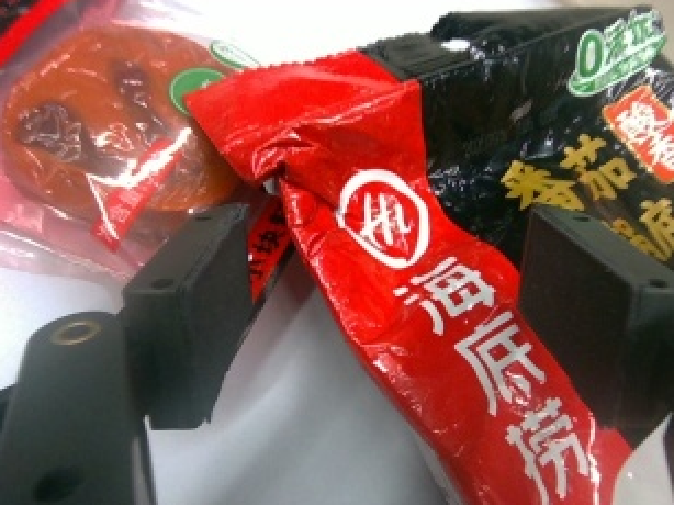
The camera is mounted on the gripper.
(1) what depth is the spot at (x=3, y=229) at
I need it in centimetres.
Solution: 11.9 cm.
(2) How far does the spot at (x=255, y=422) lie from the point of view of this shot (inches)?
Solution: 4.5 in.
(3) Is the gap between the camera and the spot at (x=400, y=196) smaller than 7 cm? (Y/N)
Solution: N.
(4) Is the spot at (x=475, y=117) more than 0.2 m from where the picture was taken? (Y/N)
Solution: N.
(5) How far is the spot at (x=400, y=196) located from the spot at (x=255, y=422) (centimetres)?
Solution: 6.6 cm.
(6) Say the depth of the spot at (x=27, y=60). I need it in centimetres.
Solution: 12.5 cm.
